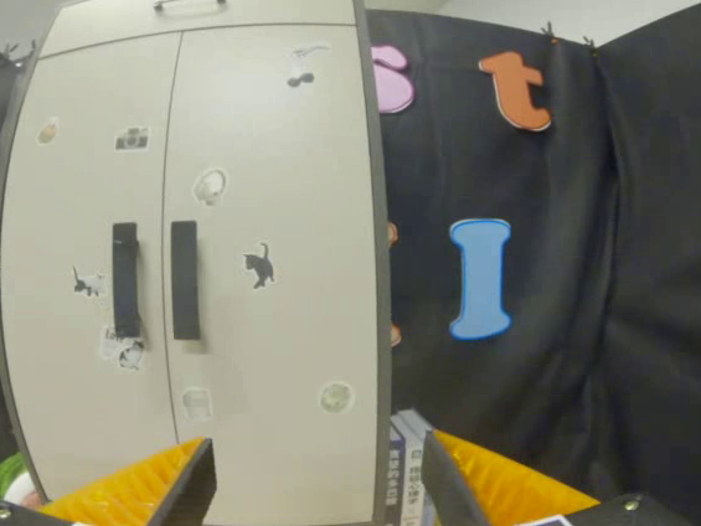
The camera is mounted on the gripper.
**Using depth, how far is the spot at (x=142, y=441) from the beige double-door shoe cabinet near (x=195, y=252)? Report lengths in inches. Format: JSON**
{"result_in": 13.4}

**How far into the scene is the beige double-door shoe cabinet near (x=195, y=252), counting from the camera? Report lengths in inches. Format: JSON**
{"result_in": 19.3}

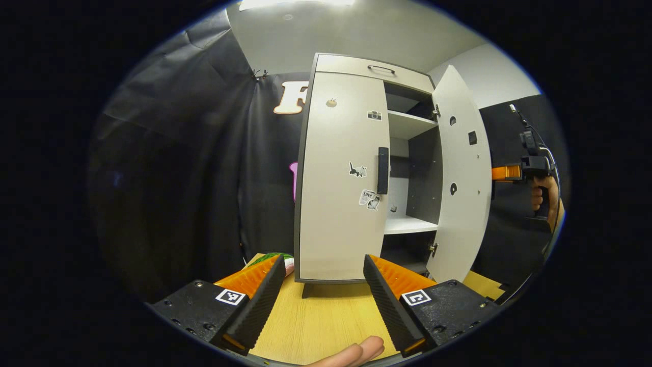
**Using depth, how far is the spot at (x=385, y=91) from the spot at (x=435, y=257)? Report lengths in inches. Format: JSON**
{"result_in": 29.9}

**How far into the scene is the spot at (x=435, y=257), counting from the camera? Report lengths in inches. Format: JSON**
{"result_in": 17.5}

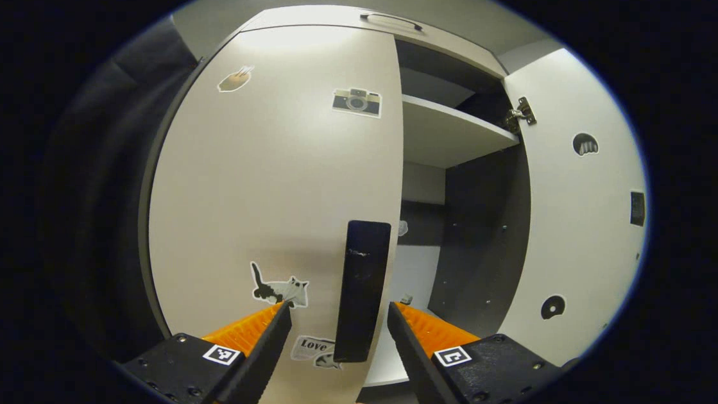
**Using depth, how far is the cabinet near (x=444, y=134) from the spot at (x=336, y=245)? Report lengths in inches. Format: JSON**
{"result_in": 11.1}

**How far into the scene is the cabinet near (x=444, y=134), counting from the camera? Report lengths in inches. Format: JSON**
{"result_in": 12.3}

